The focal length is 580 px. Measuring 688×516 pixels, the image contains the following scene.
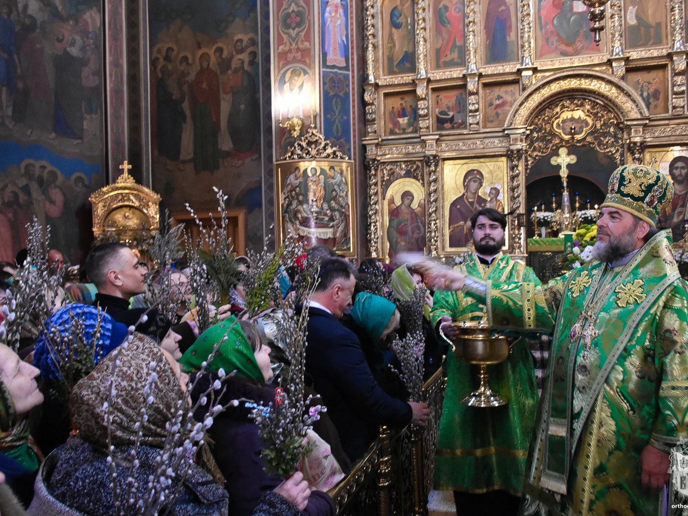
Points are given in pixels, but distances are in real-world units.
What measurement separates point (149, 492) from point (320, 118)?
1011cm

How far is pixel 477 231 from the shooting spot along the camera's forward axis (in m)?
3.92

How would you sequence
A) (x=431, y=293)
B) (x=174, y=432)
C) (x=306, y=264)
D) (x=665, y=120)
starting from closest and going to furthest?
1. (x=174, y=432)
2. (x=306, y=264)
3. (x=431, y=293)
4. (x=665, y=120)

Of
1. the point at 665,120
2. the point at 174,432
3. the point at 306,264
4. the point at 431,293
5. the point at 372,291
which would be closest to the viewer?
the point at 174,432

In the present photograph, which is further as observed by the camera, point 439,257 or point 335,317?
point 439,257

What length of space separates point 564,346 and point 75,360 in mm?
2038

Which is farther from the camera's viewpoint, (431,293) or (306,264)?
(431,293)

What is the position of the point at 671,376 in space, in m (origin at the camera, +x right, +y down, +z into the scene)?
(1.24, 0.45, 2.18)

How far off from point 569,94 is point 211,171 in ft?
23.1

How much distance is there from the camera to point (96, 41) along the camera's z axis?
10.6 m

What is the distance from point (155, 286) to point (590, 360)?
241 centimetres

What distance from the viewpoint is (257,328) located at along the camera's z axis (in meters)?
2.28

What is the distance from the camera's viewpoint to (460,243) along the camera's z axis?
11.2 m

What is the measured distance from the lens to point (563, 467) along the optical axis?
8.26ft

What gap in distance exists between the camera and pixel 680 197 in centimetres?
1037

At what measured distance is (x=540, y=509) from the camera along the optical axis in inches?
105

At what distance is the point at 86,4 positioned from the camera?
34.3 ft

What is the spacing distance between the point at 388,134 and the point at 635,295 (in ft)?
32.0

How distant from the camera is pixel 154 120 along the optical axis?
1185cm

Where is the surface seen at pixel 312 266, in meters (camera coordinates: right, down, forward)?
(-0.16, 0.04, 2.97)

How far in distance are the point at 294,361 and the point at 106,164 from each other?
1011 cm

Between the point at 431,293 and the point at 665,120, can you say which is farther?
the point at 665,120

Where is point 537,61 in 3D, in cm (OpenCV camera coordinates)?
(366, -371, 1097)
